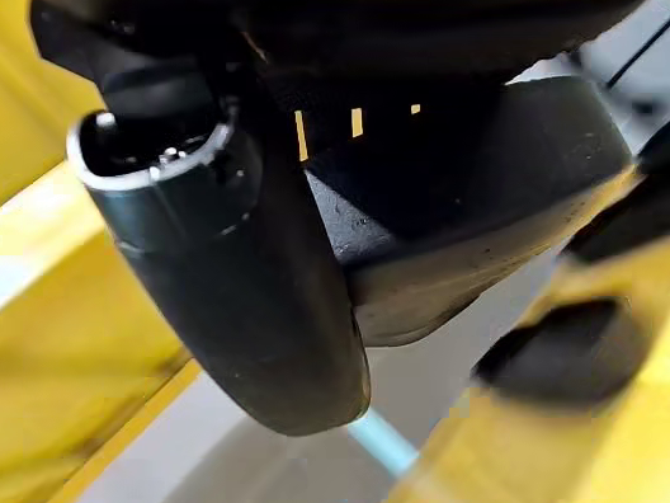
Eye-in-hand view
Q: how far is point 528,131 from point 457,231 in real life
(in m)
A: 0.024
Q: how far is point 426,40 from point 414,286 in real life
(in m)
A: 0.040
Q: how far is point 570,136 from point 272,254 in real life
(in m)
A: 0.060
